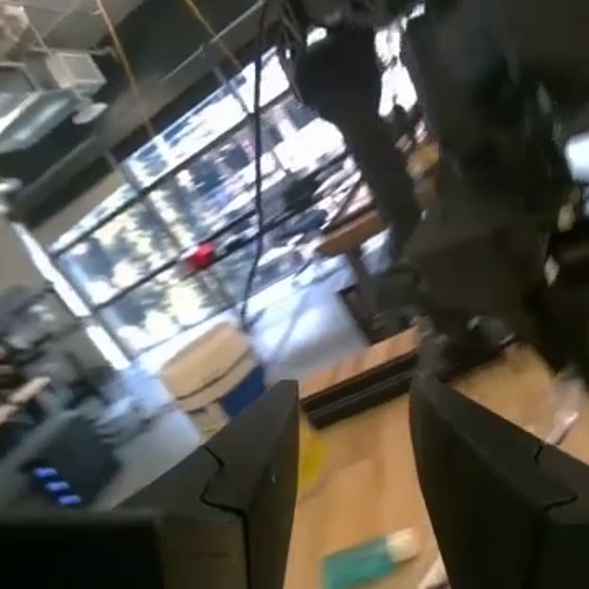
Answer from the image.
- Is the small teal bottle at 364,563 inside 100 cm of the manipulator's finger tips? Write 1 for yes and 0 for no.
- 1
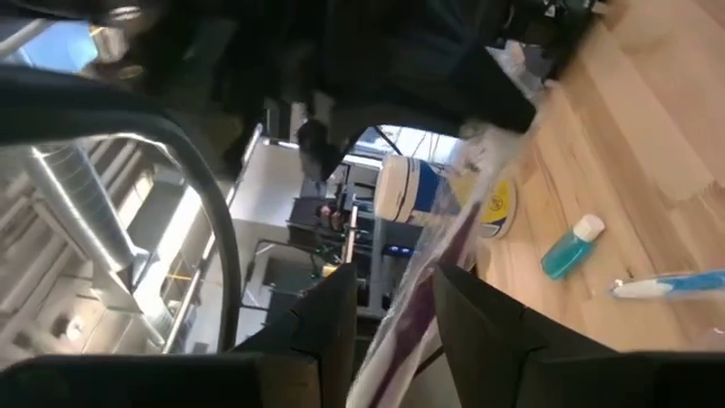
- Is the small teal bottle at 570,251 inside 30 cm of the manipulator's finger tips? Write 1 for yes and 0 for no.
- 0
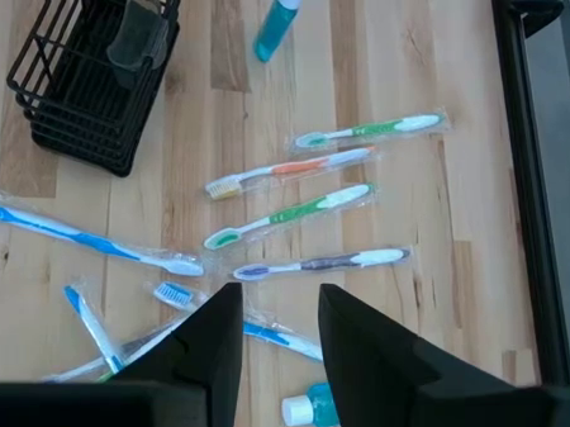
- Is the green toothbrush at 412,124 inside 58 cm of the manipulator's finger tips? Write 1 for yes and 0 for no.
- 1
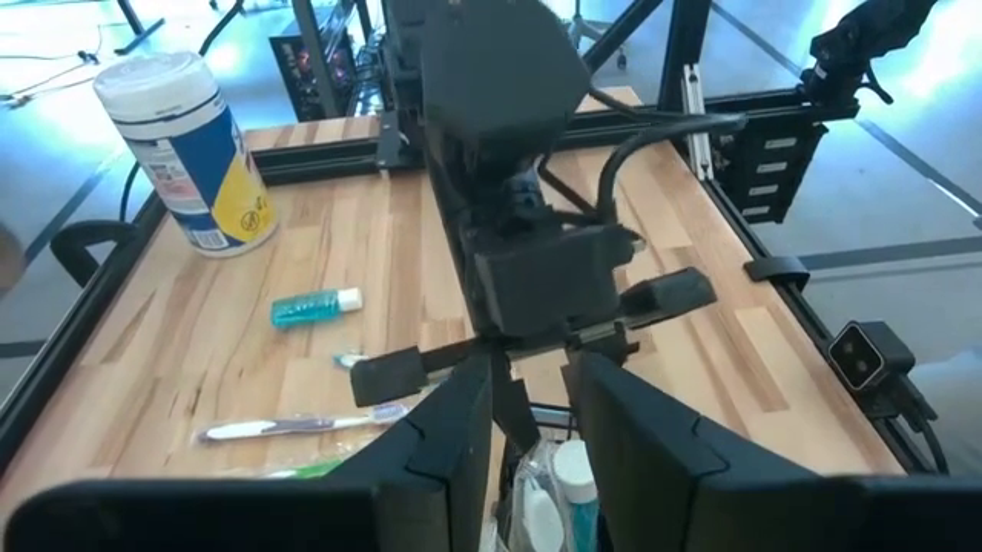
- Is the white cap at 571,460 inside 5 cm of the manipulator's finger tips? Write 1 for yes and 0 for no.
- 0
